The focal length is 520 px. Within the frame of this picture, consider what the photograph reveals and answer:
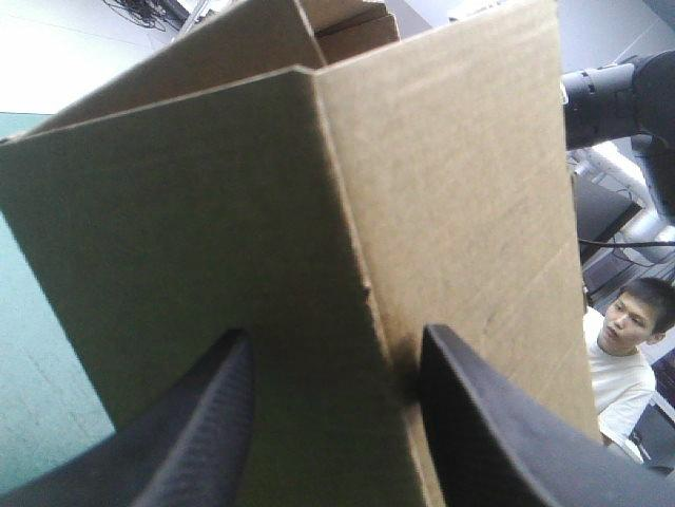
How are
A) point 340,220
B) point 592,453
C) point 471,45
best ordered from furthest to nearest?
1. point 471,45
2. point 340,220
3. point 592,453

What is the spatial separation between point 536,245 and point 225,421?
0.13 meters

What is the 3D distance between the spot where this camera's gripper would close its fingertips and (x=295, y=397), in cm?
1.3

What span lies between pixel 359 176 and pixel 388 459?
65mm

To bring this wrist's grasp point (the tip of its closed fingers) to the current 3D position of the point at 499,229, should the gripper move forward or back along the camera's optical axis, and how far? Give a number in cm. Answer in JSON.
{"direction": "forward", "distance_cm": 3.5}

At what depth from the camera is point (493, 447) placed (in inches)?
2.88

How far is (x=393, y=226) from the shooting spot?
0.11 metres

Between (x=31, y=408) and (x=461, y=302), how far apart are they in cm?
38.2

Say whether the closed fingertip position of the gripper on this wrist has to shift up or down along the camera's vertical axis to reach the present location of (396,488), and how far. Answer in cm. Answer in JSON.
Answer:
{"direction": "down", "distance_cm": 2.8}

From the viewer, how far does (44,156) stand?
0.417 feet

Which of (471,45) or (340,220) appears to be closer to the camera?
(340,220)

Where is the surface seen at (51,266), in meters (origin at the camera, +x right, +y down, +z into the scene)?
(-0.078, 0.011, 0.146)

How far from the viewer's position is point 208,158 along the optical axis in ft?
0.34

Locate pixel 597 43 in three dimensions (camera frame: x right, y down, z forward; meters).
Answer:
(1.650, -1.145, 3.286)

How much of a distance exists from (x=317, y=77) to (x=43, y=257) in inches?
3.99

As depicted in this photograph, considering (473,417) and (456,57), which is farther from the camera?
(456,57)

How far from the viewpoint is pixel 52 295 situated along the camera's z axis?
151mm

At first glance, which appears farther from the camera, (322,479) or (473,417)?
(322,479)

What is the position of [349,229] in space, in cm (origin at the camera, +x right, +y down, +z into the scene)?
(0.3, 0.0, 9.8)

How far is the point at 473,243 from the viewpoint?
0.467 ft

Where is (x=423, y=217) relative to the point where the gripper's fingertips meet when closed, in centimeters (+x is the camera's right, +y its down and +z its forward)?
(1.9, -3.4, 0.0)

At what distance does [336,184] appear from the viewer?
3.74 inches

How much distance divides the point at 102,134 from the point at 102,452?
0.07m

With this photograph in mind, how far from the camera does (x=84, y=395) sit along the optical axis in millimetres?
430

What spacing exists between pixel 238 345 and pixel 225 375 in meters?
0.01

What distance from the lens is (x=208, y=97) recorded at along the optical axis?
9.8 centimetres

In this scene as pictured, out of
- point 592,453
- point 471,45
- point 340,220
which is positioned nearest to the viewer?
point 592,453
